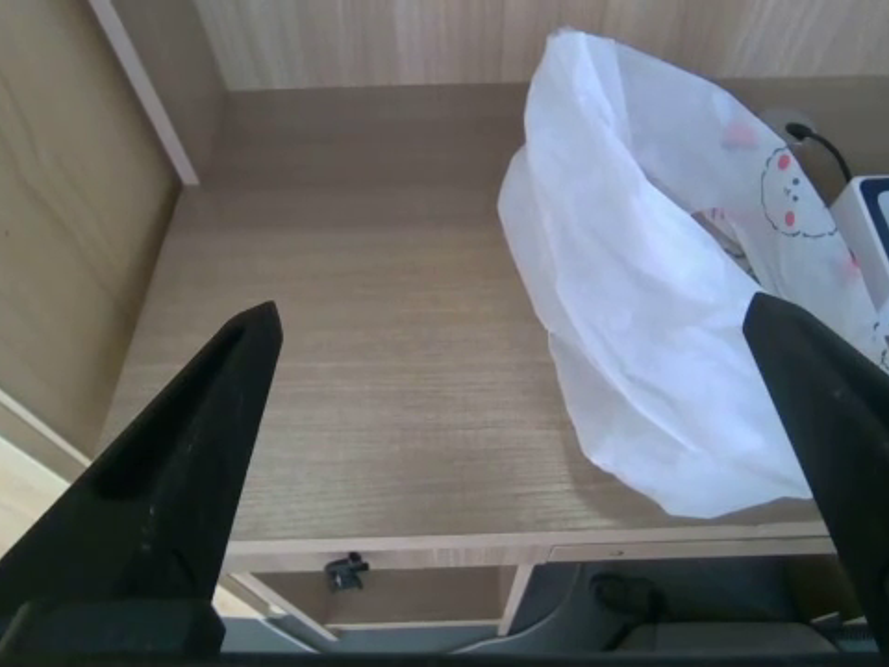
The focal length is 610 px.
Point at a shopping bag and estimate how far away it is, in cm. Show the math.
Location: (649, 278)
Opposite edges: (604, 39), (775, 499)
Size in the image = √((775 - 604)² + (499 - 39)²) = 491 px
Real size ≈ 31.0 cm
Depth = focal length · real size / size in the image = 610 · 31.0 / 491 = 38.5 cm
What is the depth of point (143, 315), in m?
0.476
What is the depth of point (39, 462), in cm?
42.8
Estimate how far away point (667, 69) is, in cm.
46.0
